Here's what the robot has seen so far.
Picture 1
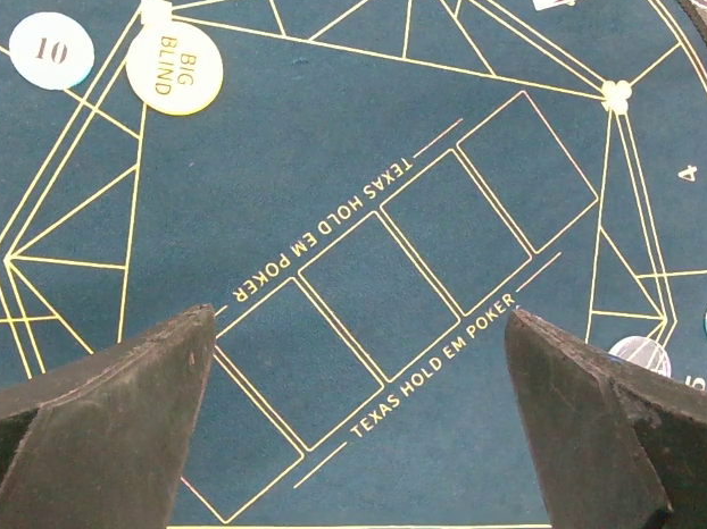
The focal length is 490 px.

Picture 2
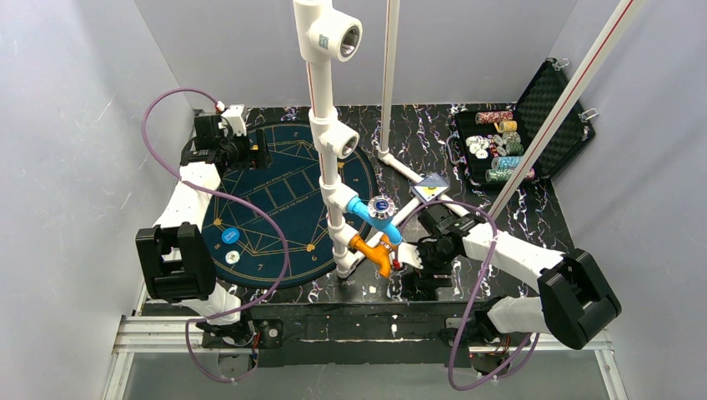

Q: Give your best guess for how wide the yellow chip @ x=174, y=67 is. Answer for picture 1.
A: 5.0 cm
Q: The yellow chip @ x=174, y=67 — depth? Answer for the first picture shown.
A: 27.1 cm
